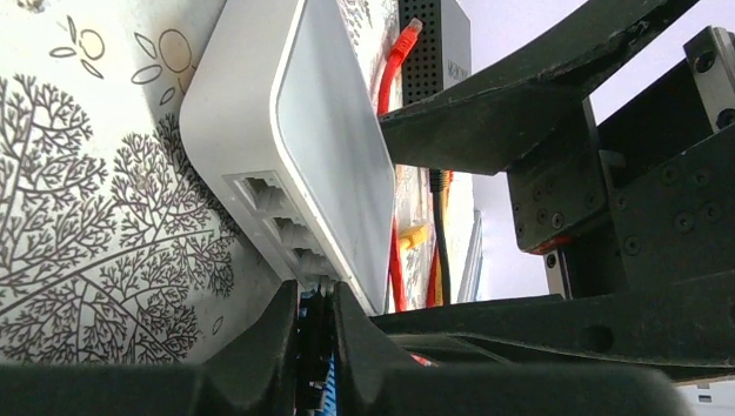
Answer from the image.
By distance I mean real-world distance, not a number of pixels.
The distance separating pixel (536, 321) and pixel (40, 7) is roughly five inches.
Seen from the camera, pixel (441, 154) lies at a depth of eight inches.
Looking at pixel (570, 153) and pixel (487, 309), the one further back is pixel (570, 153).
